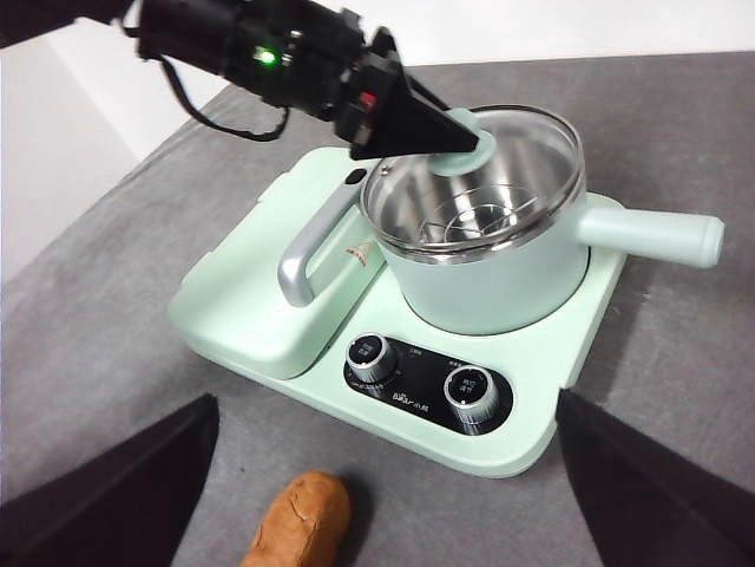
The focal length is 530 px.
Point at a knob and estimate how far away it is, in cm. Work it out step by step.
Location: (470, 390)
Endpoints: (457, 367), (486, 419)
Size in the image = sqrt((486 - 457)**2 + (419 - 367)**2) = 60 px
Actual size ~ 3.8 cm
Distance from the camera = focal length * actual size / size in the image = 530 * 3.8 / 60 = 33.6 cm
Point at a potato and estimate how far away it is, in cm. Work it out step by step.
Location: (304, 522)
Endpoints: (266, 511), (338, 545)
Size in the image = sqrt((338 - 266)**2 + (545 - 511)**2) = 80 px
Actual size ~ 5.4 cm
Distance from the camera = focal length * actual size / size in the image = 530 * 5.4 / 80 = 35.8 cm
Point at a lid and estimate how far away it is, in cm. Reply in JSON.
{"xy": [415, 225], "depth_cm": 39.7}
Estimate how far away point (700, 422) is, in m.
0.355
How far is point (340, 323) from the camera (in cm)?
43.6
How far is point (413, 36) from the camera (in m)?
0.804
